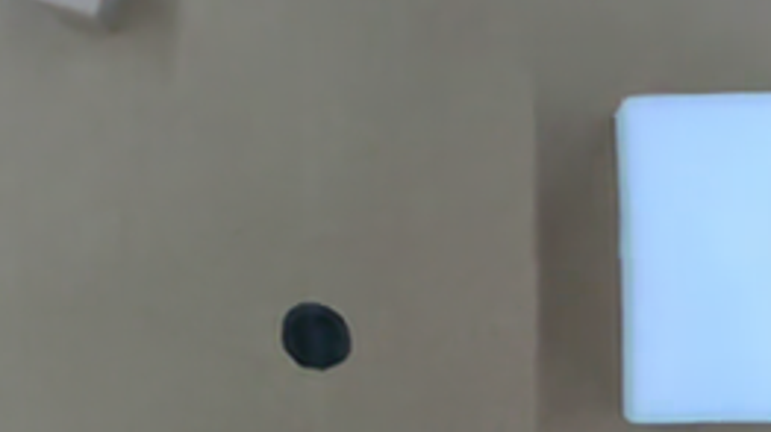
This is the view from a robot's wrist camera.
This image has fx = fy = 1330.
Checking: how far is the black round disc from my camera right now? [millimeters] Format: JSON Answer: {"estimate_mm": 432}
